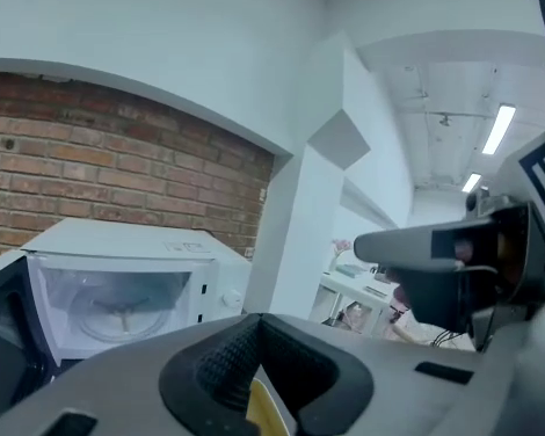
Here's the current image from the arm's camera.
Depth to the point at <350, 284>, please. 1145 millimetres
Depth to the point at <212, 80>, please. 475 millimetres
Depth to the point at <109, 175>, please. 421 millimetres
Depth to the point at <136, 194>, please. 491 millimetres
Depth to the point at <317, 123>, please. 712 millimetres
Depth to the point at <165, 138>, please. 527 millimetres
